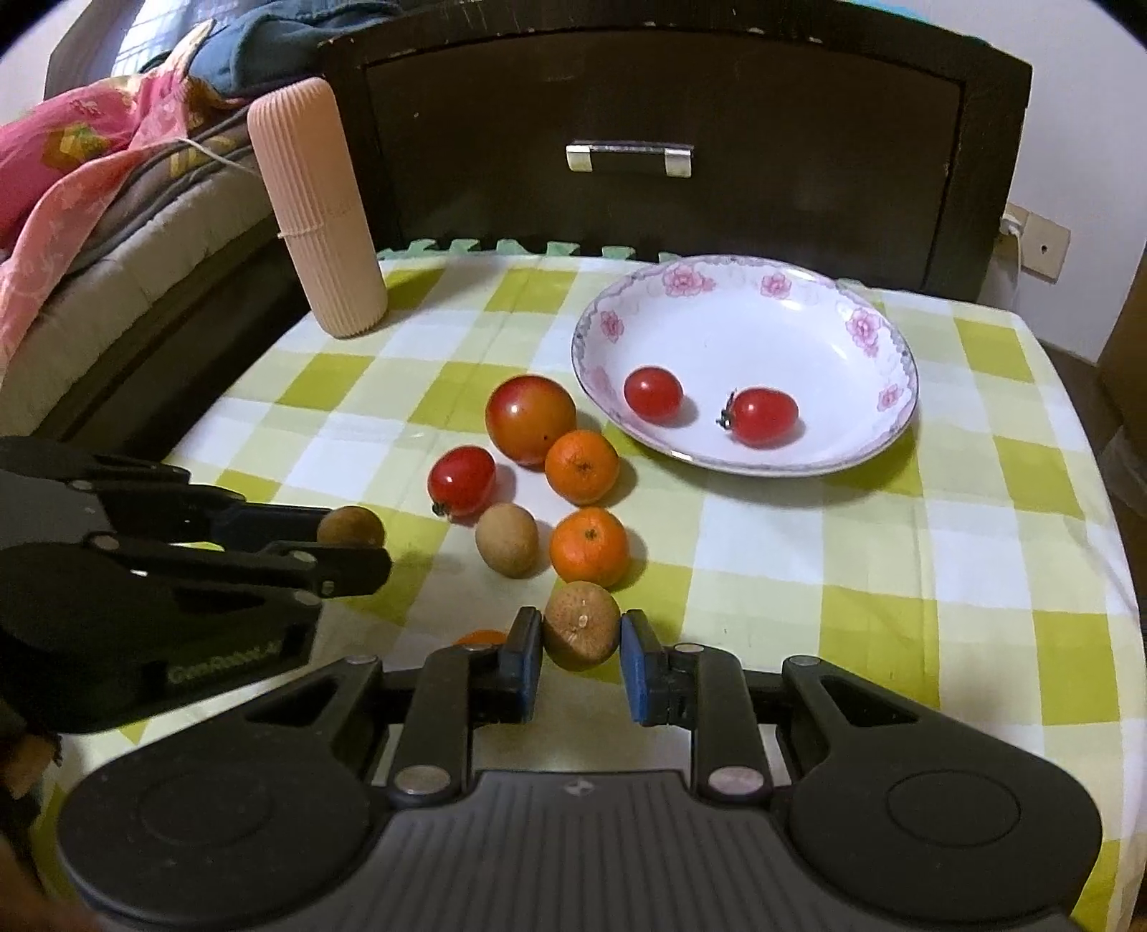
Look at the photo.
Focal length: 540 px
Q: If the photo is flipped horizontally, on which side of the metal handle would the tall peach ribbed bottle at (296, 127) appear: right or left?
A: right
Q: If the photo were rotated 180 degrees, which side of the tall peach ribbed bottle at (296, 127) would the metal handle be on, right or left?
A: left
